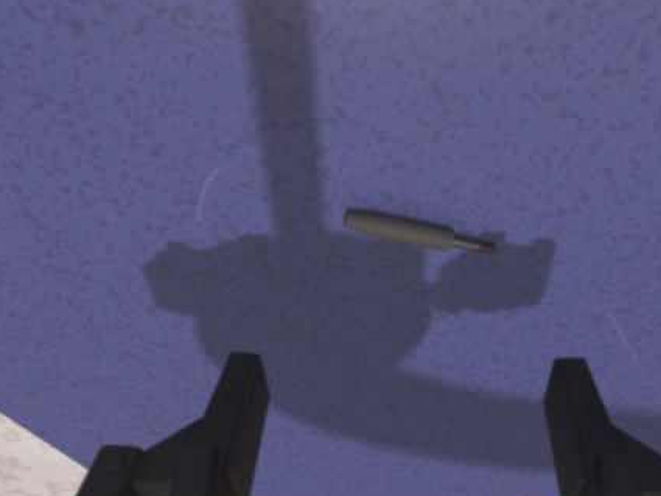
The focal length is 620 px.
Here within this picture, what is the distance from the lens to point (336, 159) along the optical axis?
168 millimetres

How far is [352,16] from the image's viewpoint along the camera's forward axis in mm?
142

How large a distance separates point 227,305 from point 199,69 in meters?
0.083

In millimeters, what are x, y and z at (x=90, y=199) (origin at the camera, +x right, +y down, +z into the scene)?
(-66, -13, 182)

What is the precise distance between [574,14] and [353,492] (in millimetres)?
235

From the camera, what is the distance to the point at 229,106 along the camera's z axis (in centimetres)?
15.9

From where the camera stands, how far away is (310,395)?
9.52 inches

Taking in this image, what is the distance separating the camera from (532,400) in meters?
0.239

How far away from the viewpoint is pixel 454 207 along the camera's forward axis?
176 millimetres

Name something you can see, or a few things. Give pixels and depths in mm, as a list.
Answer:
- plug (412, 232): 175 mm

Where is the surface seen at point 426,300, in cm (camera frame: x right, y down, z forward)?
(3.2, 1.7, 20.3)

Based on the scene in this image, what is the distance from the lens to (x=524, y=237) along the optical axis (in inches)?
7.18

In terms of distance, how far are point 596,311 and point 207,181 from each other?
132mm

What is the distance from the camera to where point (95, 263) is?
7.83 inches

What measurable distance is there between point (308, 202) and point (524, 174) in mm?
61
